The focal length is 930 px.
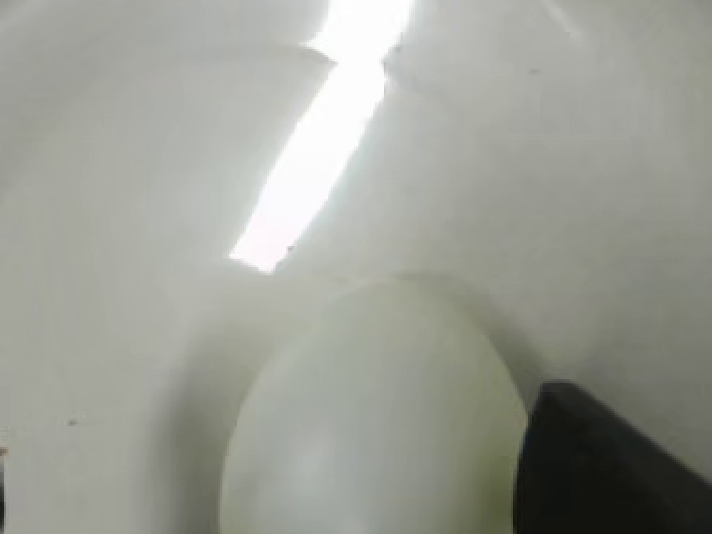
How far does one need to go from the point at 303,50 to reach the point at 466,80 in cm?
2.7

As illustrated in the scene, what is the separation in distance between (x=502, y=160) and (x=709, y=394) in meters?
0.05

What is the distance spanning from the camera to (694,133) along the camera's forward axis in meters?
0.15

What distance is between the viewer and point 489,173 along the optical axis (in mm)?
152

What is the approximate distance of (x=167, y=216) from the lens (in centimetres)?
16.0

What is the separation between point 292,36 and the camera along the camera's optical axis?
6.06 inches

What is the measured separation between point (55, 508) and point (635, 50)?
0.416 feet

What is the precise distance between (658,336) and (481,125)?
4.3 cm

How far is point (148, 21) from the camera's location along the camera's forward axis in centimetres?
15.6

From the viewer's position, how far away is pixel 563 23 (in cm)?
14.8

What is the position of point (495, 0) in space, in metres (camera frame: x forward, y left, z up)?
(0.149, -0.022, 0.042)

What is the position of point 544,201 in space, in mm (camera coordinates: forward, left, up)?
(151, -30, 10)

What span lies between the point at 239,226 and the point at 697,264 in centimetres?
7.3

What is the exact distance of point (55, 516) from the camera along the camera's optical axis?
6.64 inches

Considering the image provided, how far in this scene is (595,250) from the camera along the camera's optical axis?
0.15m

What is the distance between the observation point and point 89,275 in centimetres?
16.3

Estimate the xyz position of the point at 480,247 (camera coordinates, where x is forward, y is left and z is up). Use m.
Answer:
(0.154, -0.020, 0.003)

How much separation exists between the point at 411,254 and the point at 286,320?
0.080 ft
